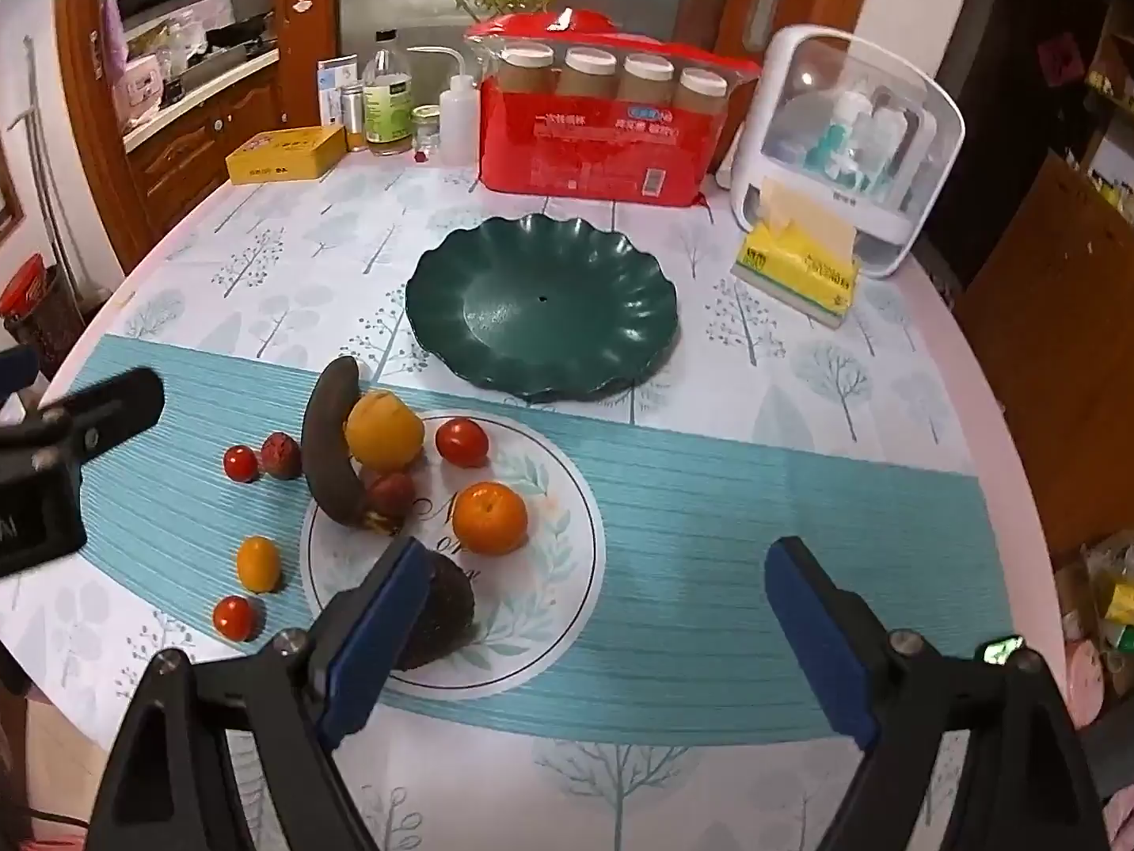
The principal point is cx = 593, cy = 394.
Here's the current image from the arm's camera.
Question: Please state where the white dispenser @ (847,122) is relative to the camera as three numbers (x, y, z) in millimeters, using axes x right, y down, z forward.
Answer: [331, -376, 494]

